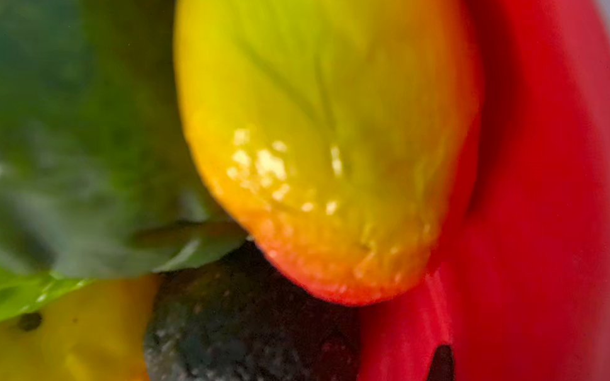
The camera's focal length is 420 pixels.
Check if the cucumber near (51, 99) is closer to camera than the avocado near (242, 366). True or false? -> True
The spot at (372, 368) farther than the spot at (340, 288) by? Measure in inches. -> 2.1
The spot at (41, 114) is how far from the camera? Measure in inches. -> 2.9
